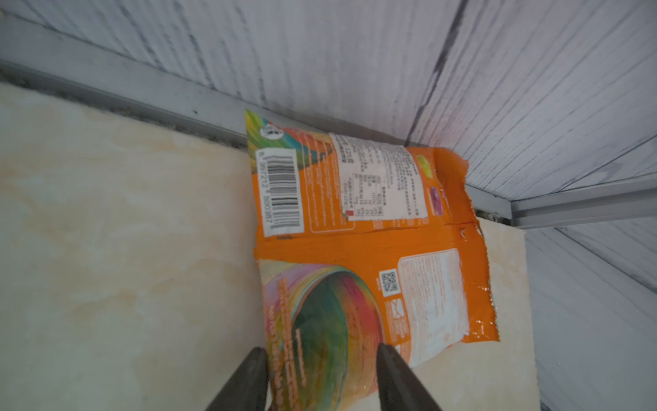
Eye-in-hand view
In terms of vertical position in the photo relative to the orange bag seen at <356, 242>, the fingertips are further down.
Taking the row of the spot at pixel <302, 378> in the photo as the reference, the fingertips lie above it.
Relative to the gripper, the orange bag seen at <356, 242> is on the right.
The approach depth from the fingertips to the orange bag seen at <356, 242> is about 3 cm.
